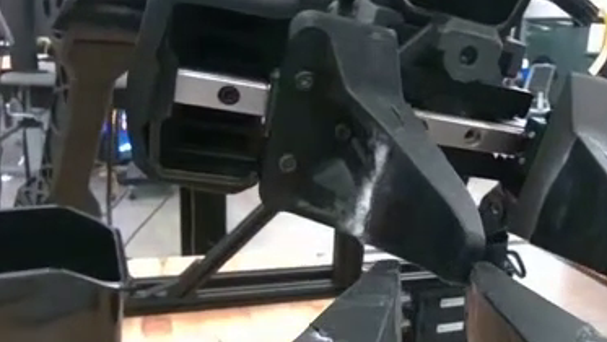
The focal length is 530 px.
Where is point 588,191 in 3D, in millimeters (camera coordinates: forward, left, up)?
(140, -81, -6)

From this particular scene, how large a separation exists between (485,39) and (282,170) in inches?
3.54

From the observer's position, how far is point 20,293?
23.9 cm

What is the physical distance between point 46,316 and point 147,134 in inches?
4.74

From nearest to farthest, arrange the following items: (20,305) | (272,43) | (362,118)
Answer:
(362,118) < (272,43) < (20,305)

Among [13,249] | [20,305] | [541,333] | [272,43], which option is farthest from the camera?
[13,249]

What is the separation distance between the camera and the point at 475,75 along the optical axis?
0.19 metres

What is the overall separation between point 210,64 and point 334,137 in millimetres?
48

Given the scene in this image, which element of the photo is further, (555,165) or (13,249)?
(13,249)

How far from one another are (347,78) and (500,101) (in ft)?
0.25

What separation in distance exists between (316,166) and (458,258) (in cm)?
6.6

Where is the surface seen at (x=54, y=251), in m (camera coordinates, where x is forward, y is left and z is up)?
(0.331, 0.142, -0.047)

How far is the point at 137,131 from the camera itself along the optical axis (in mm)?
174

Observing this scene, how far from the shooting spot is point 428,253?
0.12 metres

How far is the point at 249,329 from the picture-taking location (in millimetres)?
613

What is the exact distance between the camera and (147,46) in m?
0.17

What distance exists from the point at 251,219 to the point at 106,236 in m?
0.34

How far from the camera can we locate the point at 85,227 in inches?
13.16

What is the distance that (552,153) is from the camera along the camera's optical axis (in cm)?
15.8

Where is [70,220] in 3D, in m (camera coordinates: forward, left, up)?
(0.334, 0.134, -0.030)

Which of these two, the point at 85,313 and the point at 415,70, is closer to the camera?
the point at 415,70

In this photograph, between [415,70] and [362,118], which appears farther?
[415,70]

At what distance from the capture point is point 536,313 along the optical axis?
2.91 inches
